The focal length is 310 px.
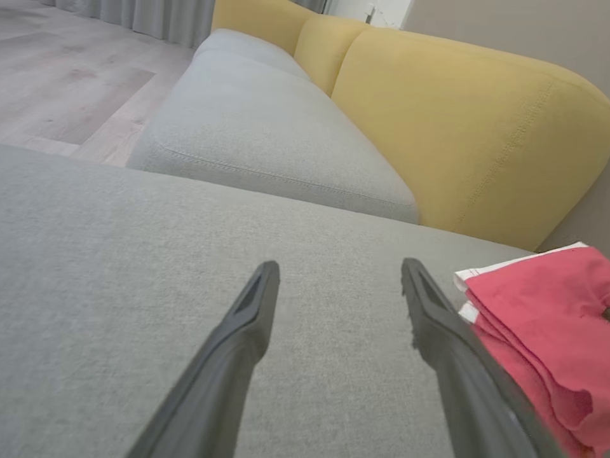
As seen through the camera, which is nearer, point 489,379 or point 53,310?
point 489,379

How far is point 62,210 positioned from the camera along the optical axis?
0.26 metres

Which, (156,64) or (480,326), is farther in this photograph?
(156,64)

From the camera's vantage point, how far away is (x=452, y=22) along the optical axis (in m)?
1.25

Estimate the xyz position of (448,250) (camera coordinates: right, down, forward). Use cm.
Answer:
(19.7, 3.0, 40.8)

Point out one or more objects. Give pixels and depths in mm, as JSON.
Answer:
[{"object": "wooden floor", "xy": [27, 76], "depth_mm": 1418}, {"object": "yellow backrest", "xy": [471, 128], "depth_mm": 621}]

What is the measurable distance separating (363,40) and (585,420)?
143.7 centimetres

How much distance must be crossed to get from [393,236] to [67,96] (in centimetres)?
156.3

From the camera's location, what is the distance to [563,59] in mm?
762

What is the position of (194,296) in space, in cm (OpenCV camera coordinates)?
(-7.4, 4.6, 21.7)

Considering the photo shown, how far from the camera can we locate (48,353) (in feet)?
0.53

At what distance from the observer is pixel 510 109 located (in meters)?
0.55

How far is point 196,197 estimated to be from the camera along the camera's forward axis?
0.34 metres

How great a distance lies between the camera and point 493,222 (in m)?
0.63

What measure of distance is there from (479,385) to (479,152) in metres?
0.65

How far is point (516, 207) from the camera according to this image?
0.61m

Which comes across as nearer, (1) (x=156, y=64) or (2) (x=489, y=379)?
(2) (x=489, y=379)

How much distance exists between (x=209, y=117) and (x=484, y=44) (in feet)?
3.41
